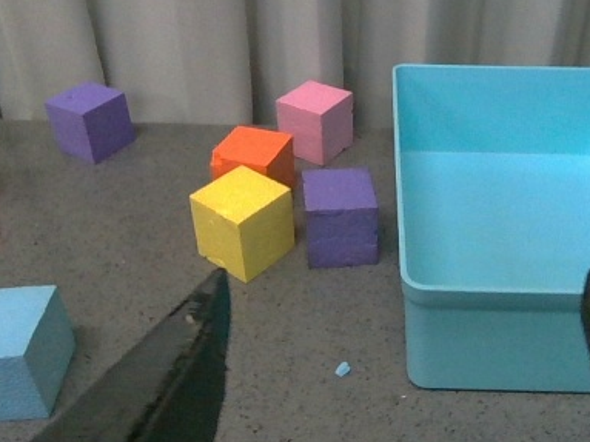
Given the gripper's current pointing direction, how far ahead of the fingertips is the yellow foam cube, in centimetres? A rough figure will do. Tell me briefly. Answer: Looks like 31cm.
How big is the sideways gap from the hand to the yellow foam cube, and which way, in centimetres? A rough figure will do. Tell me briefly. Answer: Something like 9cm left.
